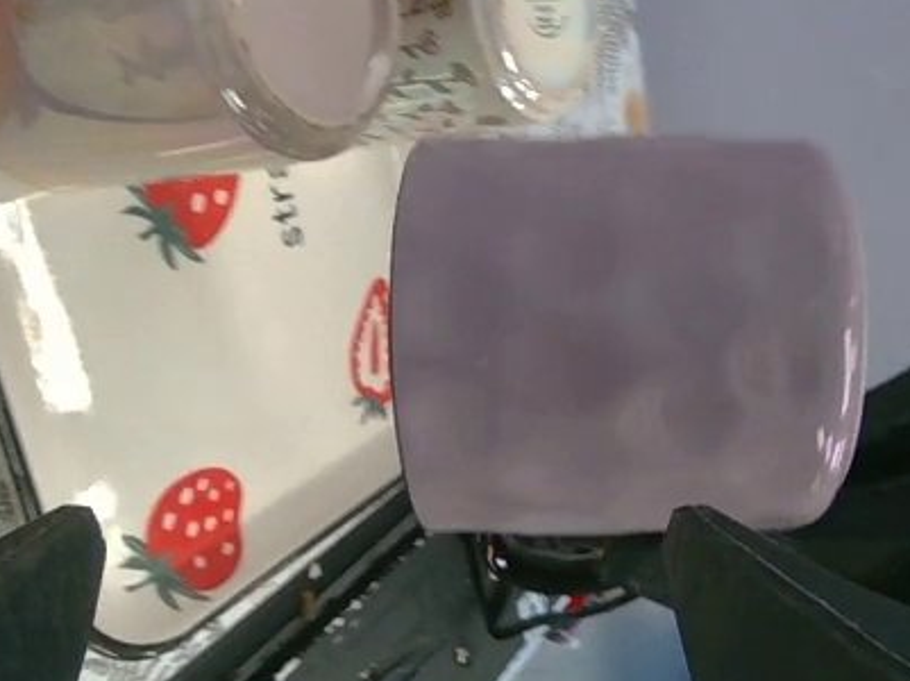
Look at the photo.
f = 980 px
the mug @ (627, 334) how wide
(Unit: centimetres) Digits only. -> 8.6
Depth reading at the mug @ (627, 334) (centimetres)? Digits only. -> 18.2
